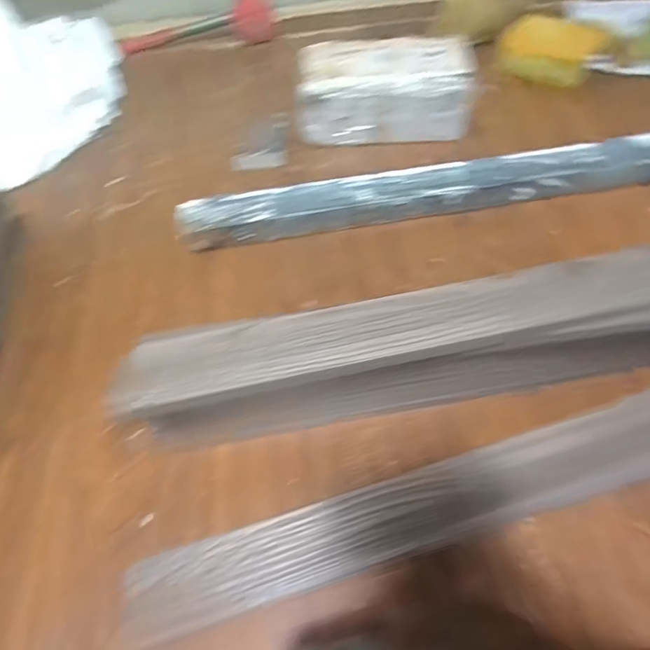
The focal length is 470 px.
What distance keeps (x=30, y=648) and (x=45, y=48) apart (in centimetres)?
86.7

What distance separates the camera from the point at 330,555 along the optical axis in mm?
324

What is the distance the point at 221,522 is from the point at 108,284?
0.321 metres

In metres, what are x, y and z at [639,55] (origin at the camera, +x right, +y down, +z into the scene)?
(0.533, -0.456, 0.802)

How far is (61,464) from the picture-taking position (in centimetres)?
43.5

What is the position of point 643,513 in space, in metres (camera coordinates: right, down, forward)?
(0.257, 0.152, 0.382)

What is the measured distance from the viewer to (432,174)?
0.603 m

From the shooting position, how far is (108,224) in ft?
2.068

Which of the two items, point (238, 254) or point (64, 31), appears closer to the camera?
point (238, 254)

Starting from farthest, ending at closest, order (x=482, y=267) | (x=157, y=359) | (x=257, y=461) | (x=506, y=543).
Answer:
(x=482, y=267) → (x=257, y=461) → (x=506, y=543) → (x=157, y=359)

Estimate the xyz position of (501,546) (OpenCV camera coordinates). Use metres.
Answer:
(0.136, 0.171, 0.366)

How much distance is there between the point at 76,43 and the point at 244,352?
2.871 ft

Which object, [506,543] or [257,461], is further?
[257,461]

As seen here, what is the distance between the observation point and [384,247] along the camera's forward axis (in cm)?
56.8

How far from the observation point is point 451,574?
0.362 metres

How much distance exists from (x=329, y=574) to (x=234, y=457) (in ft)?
0.501

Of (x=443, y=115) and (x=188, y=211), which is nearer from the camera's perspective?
(x=188, y=211)

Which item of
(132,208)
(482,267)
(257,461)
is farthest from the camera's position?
(132,208)

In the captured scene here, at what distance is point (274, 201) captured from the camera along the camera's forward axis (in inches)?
23.28

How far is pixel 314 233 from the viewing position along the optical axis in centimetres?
57.5

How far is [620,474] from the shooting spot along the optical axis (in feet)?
1.284

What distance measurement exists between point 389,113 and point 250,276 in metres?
0.311

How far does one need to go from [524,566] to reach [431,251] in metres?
0.337
